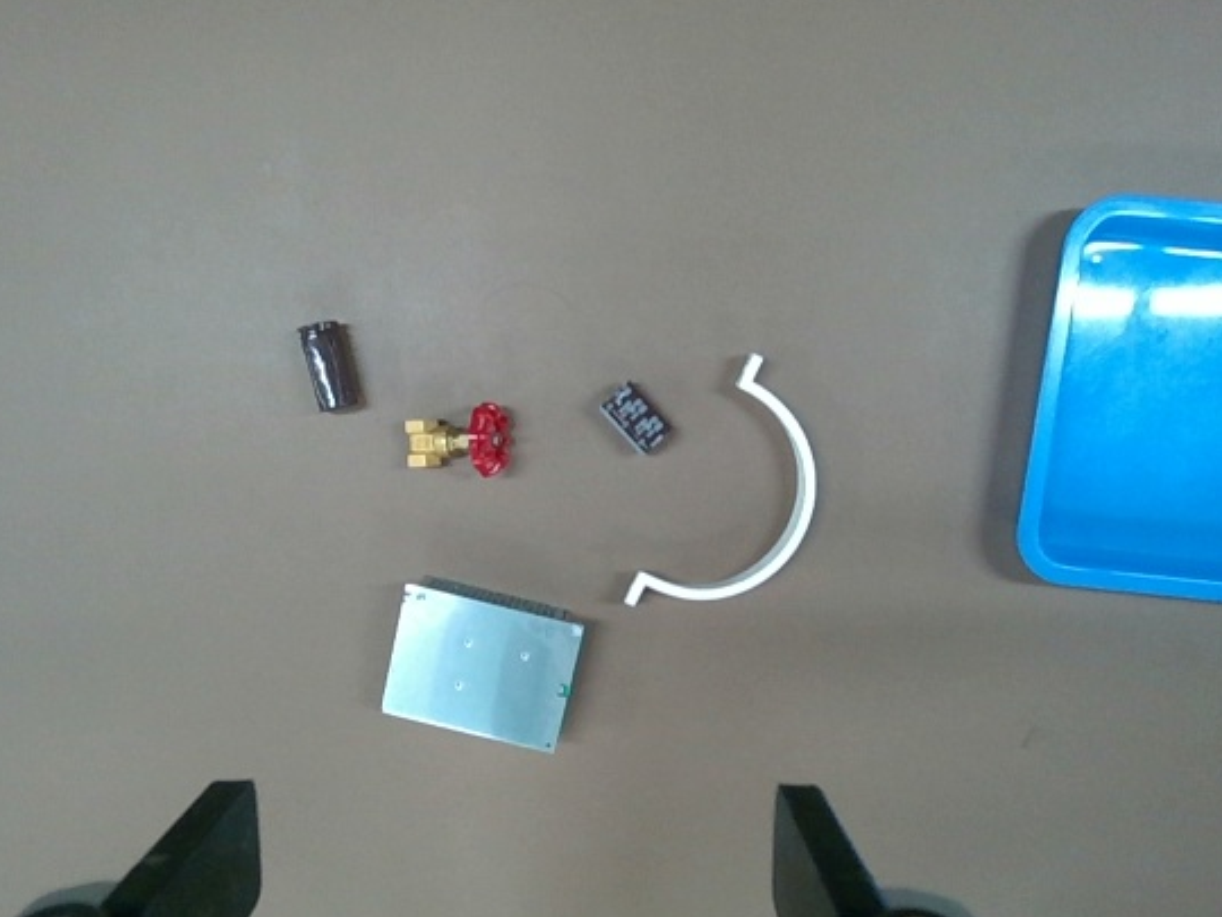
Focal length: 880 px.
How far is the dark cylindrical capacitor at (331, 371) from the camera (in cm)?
62.2
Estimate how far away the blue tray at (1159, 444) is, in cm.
59.0
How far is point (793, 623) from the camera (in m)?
0.65
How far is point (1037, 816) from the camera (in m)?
0.66
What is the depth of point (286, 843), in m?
0.69
